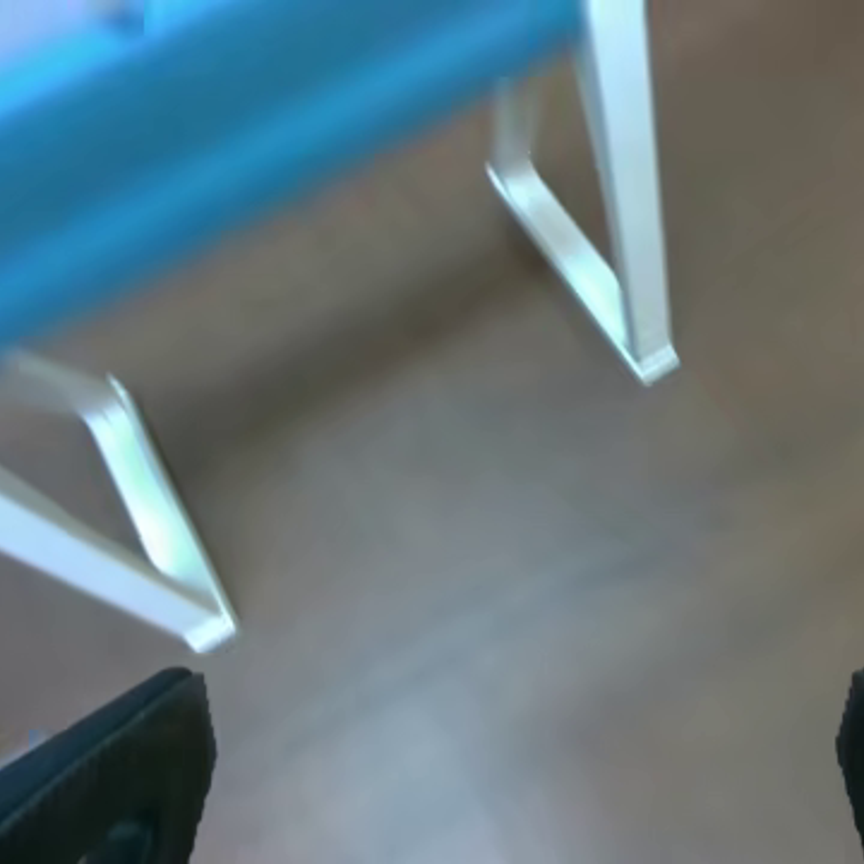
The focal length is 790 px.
Where does the blue-and-white stand located at (171, 121) sit laterally compared with the fingertips? In meters, please. Round it. The left-right offset of the blue-and-white stand located at (171, 121) with respect to the end effector is 0.11 m left.
How far away from the viewer does the blue-and-white stand located at (171, 121) sit? In meters, please. Round it. The blue-and-white stand located at (171, 121) lies at roughly 0.23 m from the camera.
Is the blue-and-white stand located at (171, 121) higher or lower than the gripper's aim point in the wrist camera, and by what distance? In meters, please. Round it. In the wrist view, the vertical jog that puts the tool tip in line with the blue-and-white stand located at (171, 121) is 0.05 m up.
